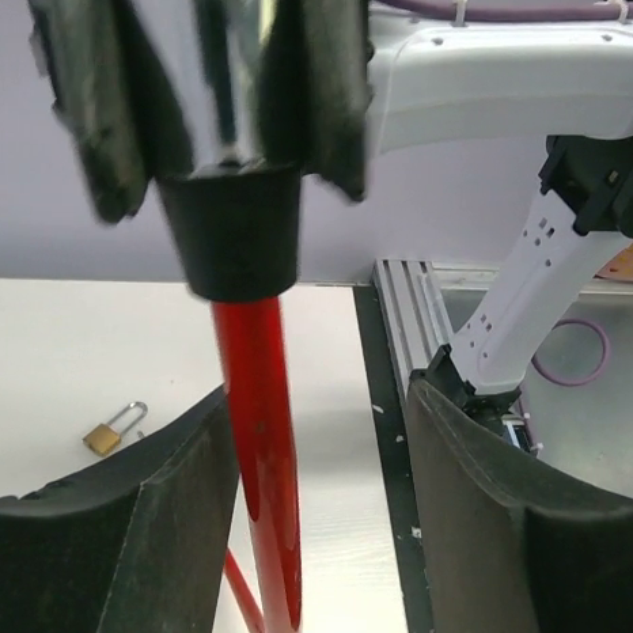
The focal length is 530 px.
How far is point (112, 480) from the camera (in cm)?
8.0
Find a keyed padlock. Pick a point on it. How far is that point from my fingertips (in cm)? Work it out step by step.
Where the fingertips would meet: pixel (324, 389), depth ≈ 14.9 cm
Keyed padlock: pixel (103, 438), depth ≈ 56.2 cm
Forward = object depth - fingertip depth = 56.2 - 14.9 = 41.3 cm
Right of the fingertips ≈ -24.6 cm
Down from the fingertips ≈ 10.5 cm
Distance = √(forward² + right² + down²) = √(41.3² + (-24.6)² + 10.5²) = 49.2 cm
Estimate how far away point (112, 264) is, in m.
0.777
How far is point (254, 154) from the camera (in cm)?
7.1
